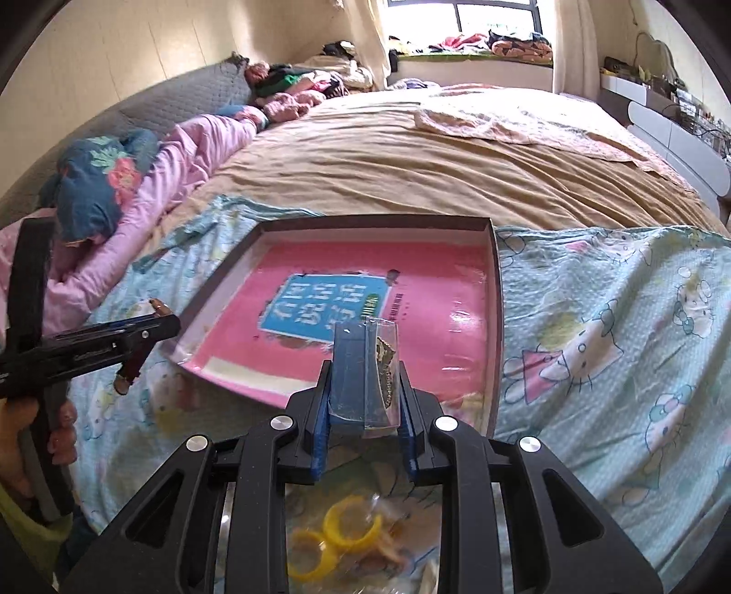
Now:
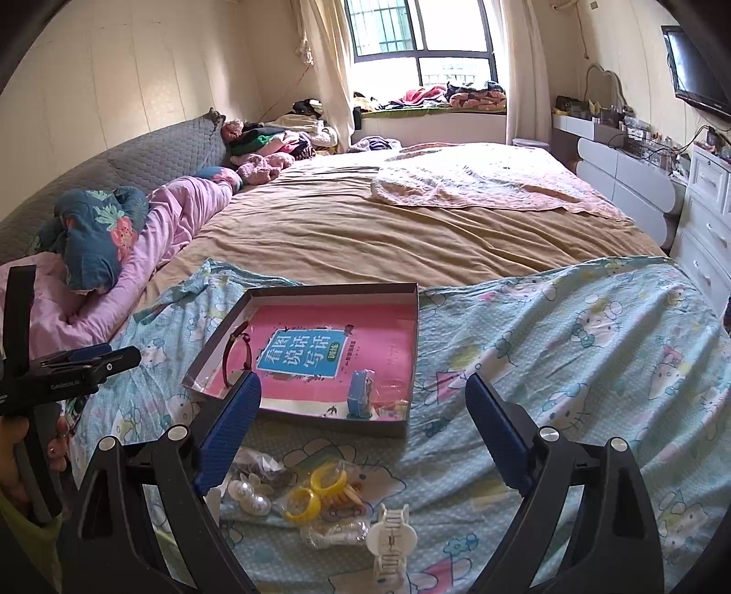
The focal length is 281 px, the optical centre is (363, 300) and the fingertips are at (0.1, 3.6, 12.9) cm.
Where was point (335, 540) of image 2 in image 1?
out of view
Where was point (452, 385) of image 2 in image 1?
[546, 374]
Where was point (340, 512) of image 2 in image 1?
[366, 566]
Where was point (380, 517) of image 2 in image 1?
[425, 578]
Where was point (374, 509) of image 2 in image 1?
[417, 563]
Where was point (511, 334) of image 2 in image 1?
[617, 303]
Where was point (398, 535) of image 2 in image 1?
out of view
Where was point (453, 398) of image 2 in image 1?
[549, 396]
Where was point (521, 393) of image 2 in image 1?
[630, 392]
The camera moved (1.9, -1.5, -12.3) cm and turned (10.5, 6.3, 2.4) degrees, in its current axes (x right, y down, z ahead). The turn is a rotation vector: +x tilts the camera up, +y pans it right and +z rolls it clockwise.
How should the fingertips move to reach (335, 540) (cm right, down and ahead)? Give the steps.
Match in image 1: out of view, so can't triangulate
Depth ≈ 16.9 cm
Right of the camera ≈ -2.3 cm
Down from the camera ≈ 20.0 cm
From the fingertips = (right, down, depth) - fingertips = (-2.3, 20.0, 16.9) - (0.1, 3.6, 12.9) = (-2.4, 16.4, 4.0) cm
Is that point where the fingertips would close? no
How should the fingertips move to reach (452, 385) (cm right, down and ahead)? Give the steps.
Match in image 1: (546, 374)
Lens distortion: too large to triangulate
Depth ≈ 29.4 cm
Right of the camera ≈ 10.0 cm
Down from the camera ≈ 9.6 cm
From the fingertips = (right, down, depth) - fingertips = (10.0, 9.6, 29.4) - (0.1, 3.6, 12.9) = (9.9, 6.0, 16.5) cm
Is that point where the fingertips would close? no
